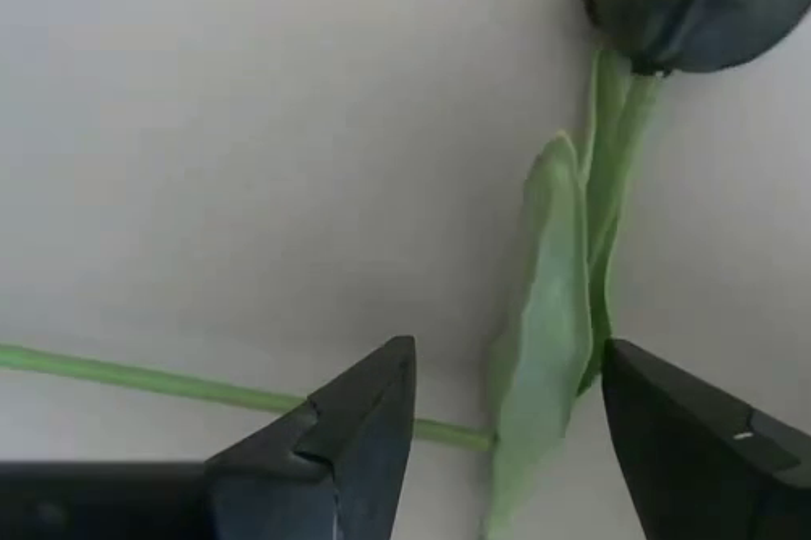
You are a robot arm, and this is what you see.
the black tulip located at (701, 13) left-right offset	right: 2.4cm
